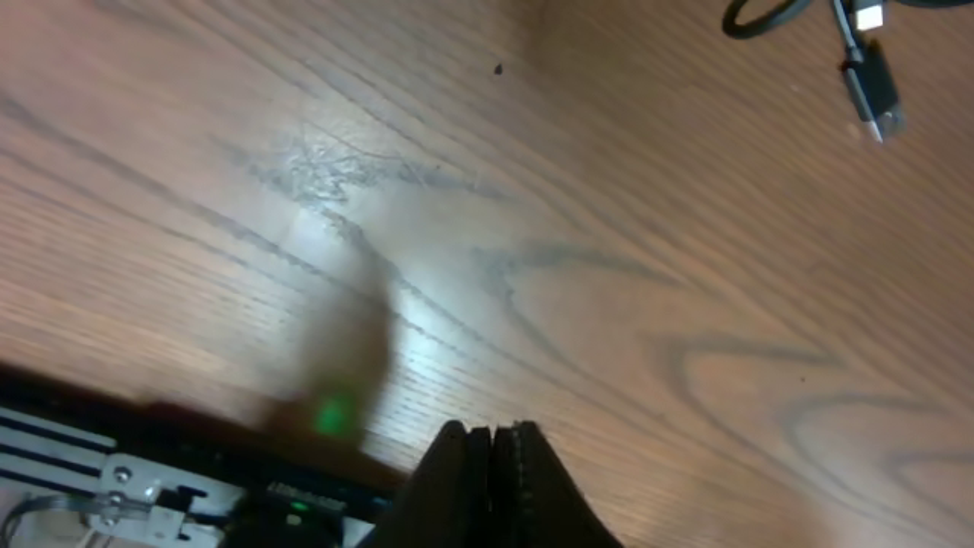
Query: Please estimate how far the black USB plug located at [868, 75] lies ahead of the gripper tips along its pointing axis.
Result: 14.7 cm.
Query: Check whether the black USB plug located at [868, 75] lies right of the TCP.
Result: Yes.
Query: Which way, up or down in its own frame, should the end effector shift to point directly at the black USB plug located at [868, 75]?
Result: Up.
